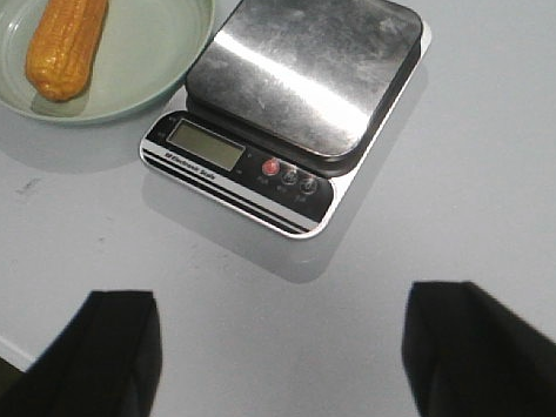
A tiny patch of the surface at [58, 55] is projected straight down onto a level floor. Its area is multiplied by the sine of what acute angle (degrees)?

60

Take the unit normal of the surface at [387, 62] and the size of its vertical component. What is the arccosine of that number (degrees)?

1

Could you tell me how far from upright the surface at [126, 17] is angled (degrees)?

88

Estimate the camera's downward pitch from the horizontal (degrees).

65

